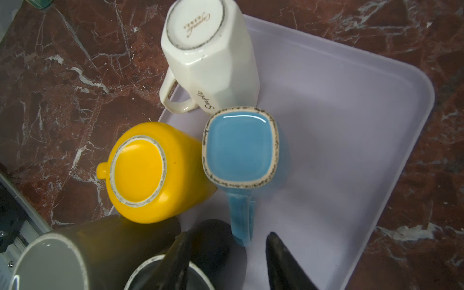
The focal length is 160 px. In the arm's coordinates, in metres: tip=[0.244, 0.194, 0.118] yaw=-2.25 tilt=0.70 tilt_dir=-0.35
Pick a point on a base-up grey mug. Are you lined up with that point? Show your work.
Base-up grey mug: pixel (89, 256)
Going straight down, the gripper lands at: (235, 224)
Error right in the image ≈ -0.095 m
Error up in the image ≈ -0.018 m
Image right, in the arm's axes = (cos(yaw), sin(yaw)) = (cos(-2.25), sin(-2.25)) = (-0.628, -0.778)
Image up, in the arm's axes = (-sin(yaw), cos(yaw)) = (0.778, -0.628)
Move = error right × image right + error up × image up = -0.095 × (-0.628, -0.778) + (-0.018) × (0.778, -0.628) = (0.046, 0.085) m
Target = tip + move = (0.244, 0.194) + (0.046, 0.085) = (0.290, 0.279) m
Length of the move = √(0.046² + 0.085²) = 0.097 m
Lined up (within 0.02 m)? 0.097 ≥ 0.02, so no
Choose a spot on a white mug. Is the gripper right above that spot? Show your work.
White mug: pixel (206, 46)
Going straight down, the gripper lands at: (235, 224)
Error right in the image ≈ -0.011 m
Error up in the image ≈ 0.116 m
Image right, in the arm's axes = (cos(yaw), sin(yaw)) = (cos(-2.25), sin(-2.25)) = (-0.628, -0.778)
Image up, in the arm's axes = (-sin(yaw), cos(yaw)) = (0.778, -0.628)
Move = error right × image right + error up × image up = -0.011 × (-0.628, -0.778) + 0.116 × (0.778, -0.628) = (0.097, -0.064) m
Target = tip + move = (0.244, 0.194) + (0.097, -0.064) = (0.341, 0.130) m
Length of the move = √(0.097² + (-0.064)²) = 0.116 m
Lined up (within 0.02 m)? 0.116 ≥ 0.02, so no
